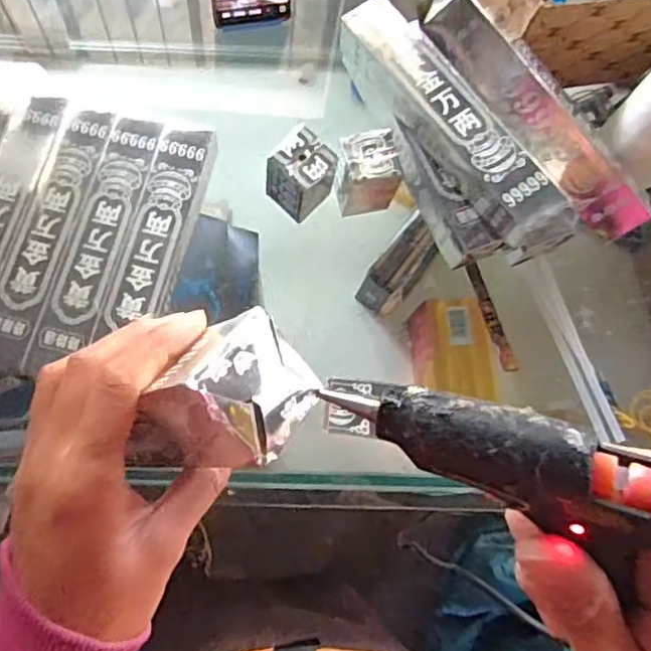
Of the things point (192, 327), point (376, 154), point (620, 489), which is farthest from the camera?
point (376, 154)

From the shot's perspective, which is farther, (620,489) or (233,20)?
(233,20)

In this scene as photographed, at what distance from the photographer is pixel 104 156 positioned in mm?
477

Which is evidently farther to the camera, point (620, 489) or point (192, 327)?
point (192, 327)

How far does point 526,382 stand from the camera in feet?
2.445

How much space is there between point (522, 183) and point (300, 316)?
386 millimetres

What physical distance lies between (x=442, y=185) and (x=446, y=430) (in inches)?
13.41

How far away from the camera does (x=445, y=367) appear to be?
66.4 centimetres

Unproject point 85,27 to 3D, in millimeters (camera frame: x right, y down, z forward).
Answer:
(-968, -1198, 2342)

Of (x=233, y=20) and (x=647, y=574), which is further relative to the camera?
(x=233, y=20)

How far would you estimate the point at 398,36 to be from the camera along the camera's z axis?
1.614 feet

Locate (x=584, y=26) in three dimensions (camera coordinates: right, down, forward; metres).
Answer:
(0.203, -0.240, 0.503)

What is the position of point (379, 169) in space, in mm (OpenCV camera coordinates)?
(40, -122, 477)

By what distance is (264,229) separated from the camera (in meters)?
0.771

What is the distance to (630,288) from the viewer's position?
31.60 inches

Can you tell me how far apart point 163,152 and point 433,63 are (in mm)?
224

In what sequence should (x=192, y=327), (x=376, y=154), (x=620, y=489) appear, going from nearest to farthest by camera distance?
(x=620, y=489) < (x=192, y=327) < (x=376, y=154)

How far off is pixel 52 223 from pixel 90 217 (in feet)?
0.094

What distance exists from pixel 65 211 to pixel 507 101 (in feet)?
1.171

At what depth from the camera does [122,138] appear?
481 millimetres

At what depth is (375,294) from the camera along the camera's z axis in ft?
2.332

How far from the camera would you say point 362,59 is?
1.660 feet

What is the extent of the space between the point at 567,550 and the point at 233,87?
2.408ft
